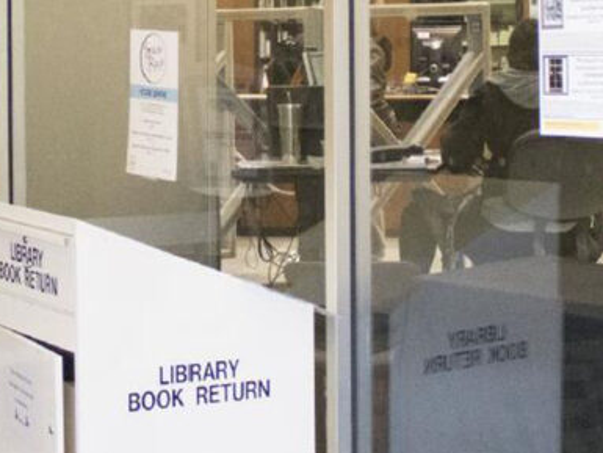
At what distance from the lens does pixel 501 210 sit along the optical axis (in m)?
3.66

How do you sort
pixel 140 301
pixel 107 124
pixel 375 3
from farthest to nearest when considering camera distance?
pixel 107 124 > pixel 375 3 > pixel 140 301

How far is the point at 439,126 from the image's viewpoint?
146 inches

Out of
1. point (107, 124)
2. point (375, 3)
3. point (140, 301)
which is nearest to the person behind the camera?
point (140, 301)

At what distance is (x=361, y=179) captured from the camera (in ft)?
12.4

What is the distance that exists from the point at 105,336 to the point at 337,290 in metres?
0.86

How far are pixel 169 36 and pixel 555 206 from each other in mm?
1562

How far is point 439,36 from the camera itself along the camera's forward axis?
362 cm

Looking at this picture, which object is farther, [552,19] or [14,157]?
[14,157]

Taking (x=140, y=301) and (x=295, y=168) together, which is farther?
(x=295, y=168)

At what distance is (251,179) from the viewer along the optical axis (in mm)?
4308

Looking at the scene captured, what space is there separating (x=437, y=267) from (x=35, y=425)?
1.04m

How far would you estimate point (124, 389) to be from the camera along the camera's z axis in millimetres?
3022

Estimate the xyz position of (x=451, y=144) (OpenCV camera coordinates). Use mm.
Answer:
(303, -166, 3700)

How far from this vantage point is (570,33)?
11.1 feet

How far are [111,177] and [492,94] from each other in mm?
1772

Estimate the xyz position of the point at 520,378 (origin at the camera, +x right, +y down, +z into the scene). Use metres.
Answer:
(0.43, 0.30, 3.67)

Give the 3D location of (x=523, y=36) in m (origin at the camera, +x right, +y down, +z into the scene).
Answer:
(0.42, -0.36, 3.46)

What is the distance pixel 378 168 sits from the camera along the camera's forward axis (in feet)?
12.3

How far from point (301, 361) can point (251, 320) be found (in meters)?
0.16

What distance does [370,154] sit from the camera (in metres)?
3.75

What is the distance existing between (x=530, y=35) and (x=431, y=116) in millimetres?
336
